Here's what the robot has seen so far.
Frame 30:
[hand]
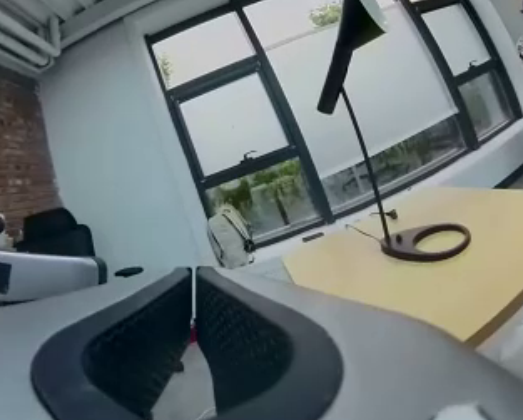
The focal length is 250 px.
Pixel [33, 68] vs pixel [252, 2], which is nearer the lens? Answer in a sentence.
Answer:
From the camera's viewpoint, the closer of pixel [33, 68] and pixel [252, 2] is pixel [33, 68].
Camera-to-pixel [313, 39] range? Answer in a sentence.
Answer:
The camera's distance to pixel [313, 39] comes out to 2.04 meters.
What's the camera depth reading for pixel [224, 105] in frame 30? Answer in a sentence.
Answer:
Pixel [224, 105] in frame 30 lies at roughly 2.04 meters from the camera.
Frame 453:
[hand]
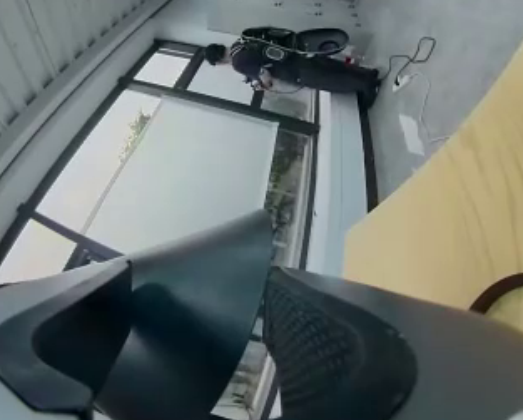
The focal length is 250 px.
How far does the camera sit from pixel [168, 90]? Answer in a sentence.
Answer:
The depth of pixel [168, 90] is 2.21 meters.
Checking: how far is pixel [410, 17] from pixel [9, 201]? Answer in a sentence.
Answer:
In the real scene, pixel [410, 17] and pixel [9, 201] are separated by 3.15 meters, point to point.
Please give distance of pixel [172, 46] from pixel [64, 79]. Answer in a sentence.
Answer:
The segment joining pixel [172, 46] and pixel [64, 79] has a length of 1.46 meters.
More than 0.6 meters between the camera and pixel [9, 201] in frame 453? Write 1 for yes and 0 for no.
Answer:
1
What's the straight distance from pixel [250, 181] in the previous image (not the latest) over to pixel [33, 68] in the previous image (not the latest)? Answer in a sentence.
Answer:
A string stretched from pixel [250, 181] in the previous image (not the latest) to pixel [33, 68] in the previous image (not the latest) would measure 2.18 meters.
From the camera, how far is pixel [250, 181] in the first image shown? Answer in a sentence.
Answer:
Along the camera's viewing axis, pixel [250, 181] in the first image shown is 2.19 meters out.
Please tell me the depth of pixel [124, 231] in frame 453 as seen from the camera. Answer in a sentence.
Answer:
Pixel [124, 231] in frame 453 lies at roughly 1.67 meters from the camera.
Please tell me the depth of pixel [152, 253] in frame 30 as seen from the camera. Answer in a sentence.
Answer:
The image puts pixel [152, 253] in frame 30 at a depth of 1.91 meters.
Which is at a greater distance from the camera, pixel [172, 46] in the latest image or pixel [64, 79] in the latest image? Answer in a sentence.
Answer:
Depth comparison of pixel [172, 46] in the latest image and pixel [64, 79] in the latest image: the farther is pixel [172, 46] in the latest image.
